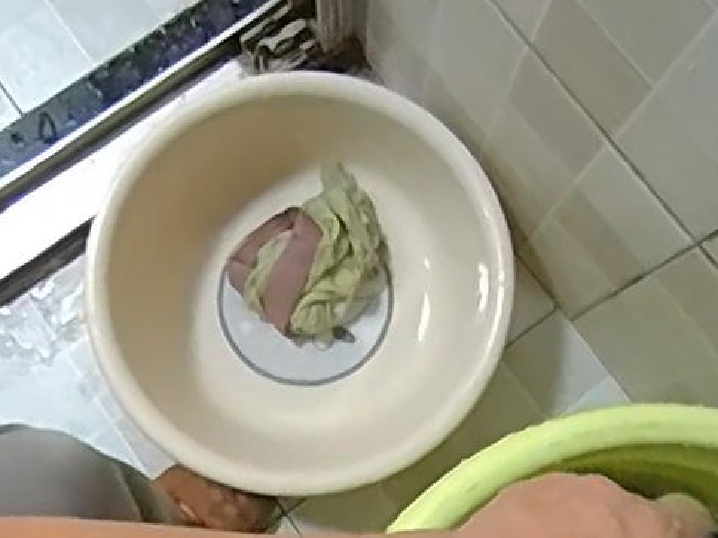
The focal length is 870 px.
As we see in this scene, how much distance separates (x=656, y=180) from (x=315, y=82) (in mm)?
295

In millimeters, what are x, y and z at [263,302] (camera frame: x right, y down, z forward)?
(-79, 28, 728)

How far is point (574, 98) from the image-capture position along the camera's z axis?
50.9 cm

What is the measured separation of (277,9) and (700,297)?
0.433m

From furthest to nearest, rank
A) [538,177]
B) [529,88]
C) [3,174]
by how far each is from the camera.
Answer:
1. [3,174]
2. [538,177]
3. [529,88]

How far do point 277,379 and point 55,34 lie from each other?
0.372m

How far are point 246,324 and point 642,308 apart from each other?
33.3 centimetres

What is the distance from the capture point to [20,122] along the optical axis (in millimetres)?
773

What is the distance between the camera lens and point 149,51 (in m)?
0.794

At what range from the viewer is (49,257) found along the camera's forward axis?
2.478ft

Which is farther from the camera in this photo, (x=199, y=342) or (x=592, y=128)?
(x=199, y=342)

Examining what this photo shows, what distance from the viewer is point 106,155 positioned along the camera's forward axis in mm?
772

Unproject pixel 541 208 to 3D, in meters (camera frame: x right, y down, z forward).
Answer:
(0.136, -0.045, 0.649)

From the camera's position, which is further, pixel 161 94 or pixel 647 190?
pixel 161 94

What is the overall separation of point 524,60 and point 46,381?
492mm

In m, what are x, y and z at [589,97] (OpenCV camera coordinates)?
(0.130, -0.097, 0.494)

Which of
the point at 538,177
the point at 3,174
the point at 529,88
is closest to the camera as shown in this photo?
the point at 529,88

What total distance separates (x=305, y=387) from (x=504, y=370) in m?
0.183

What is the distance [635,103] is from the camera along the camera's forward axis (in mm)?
454

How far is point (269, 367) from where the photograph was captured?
0.761 m

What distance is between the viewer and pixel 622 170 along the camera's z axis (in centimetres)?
51.4

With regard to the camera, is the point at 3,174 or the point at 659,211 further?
the point at 3,174

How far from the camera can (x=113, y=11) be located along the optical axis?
791mm
